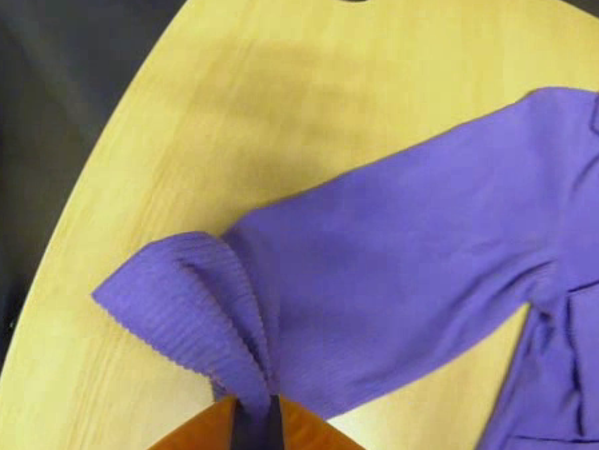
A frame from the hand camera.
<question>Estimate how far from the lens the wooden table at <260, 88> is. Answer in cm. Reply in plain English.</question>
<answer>Depth: 33.3 centimeters.</answer>
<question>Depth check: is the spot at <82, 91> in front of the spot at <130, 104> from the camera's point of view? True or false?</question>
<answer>False.</answer>
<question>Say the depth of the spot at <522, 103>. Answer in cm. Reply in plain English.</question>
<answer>About 34.8 centimeters.</answer>
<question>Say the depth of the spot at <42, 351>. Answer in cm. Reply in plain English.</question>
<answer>Roughly 24.6 centimeters.</answer>
